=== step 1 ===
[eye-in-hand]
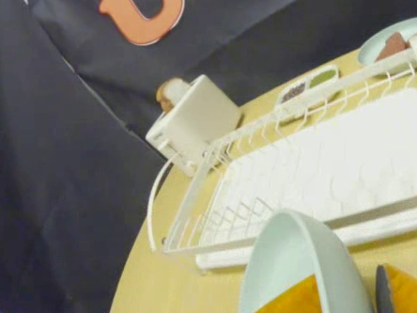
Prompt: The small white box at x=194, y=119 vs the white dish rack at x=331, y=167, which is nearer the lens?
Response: the white dish rack

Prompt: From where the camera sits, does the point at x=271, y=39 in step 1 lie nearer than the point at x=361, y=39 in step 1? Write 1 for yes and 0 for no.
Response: 0

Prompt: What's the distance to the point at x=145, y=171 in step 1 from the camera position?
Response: about 117.2 cm

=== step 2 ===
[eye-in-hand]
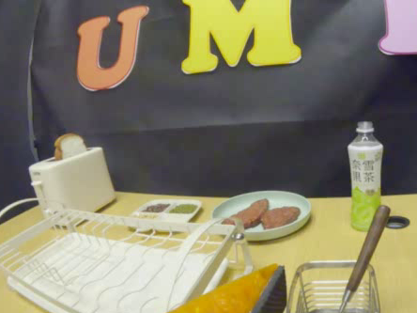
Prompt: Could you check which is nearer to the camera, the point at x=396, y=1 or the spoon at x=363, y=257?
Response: the spoon at x=363, y=257

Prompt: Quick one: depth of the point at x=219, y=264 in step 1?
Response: about 38.4 cm

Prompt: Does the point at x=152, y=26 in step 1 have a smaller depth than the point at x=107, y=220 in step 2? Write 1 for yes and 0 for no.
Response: 0

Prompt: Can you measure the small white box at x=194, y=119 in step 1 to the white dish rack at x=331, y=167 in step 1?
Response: about 35.8 cm

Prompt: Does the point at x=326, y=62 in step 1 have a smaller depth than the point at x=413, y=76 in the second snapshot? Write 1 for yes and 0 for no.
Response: 0

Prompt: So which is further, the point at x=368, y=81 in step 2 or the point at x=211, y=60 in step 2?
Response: the point at x=211, y=60 in step 2

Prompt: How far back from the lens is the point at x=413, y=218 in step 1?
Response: about 20.9 cm

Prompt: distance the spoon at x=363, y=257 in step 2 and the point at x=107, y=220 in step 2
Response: about 44.8 cm

